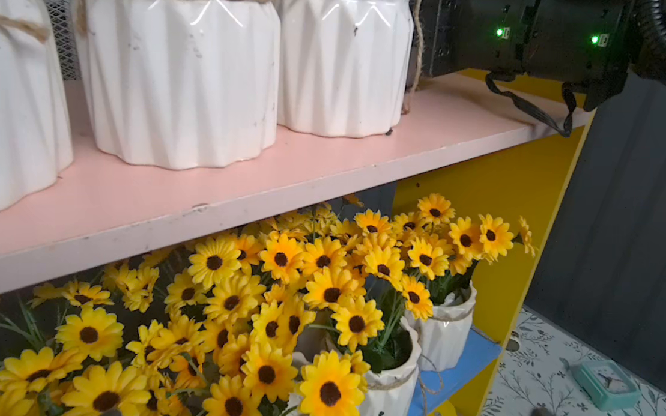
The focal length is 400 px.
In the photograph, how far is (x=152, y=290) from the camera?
34.5 centimetres

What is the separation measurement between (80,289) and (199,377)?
11.0cm

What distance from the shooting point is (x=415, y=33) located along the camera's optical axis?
0.241m

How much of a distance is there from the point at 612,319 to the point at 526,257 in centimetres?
43.9

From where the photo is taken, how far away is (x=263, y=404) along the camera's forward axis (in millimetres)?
257

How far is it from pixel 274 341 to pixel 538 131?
0.809ft

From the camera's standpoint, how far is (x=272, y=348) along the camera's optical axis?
26.3cm

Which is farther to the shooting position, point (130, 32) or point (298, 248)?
point (298, 248)

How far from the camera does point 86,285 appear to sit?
11.82 inches

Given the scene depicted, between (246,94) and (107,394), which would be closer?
(246,94)

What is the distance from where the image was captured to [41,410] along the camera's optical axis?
0.176 m

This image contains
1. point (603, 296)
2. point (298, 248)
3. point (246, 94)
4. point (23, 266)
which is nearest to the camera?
point (23, 266)

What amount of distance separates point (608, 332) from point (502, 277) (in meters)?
0.434

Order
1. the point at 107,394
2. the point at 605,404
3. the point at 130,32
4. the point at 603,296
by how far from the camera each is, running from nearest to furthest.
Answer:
the point at 130,32
the point at 107,394
the point at 605,404
the point at 603,296

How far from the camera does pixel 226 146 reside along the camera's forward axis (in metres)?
0.176

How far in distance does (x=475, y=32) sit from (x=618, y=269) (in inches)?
23.93

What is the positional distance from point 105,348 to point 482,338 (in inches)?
15.84

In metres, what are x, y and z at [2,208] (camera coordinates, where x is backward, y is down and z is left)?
(-0.132, 0.000, 0.111)

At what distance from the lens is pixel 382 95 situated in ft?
0.751

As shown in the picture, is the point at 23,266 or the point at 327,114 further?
the point at 327,114

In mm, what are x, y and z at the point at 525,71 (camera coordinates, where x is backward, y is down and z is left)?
(-292, -92, -138)

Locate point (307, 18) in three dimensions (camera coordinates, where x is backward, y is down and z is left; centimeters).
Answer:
(-20.5, -9.1, 1.4)

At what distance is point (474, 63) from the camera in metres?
0.302
